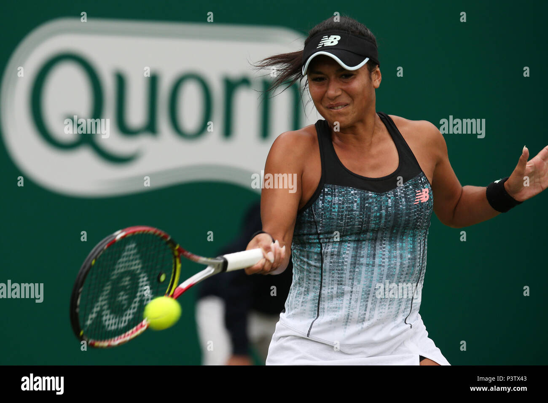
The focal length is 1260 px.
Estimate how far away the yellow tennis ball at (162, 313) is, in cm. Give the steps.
Edge pixels: (143, 313), (181, 313)
Actual size ≈ 10.2 cm
Size in the image = 181 − 143 = 38 px
Depth = focal length × actual size / size in the image = 1260 × 10.2 / 38 = 338.2 cm
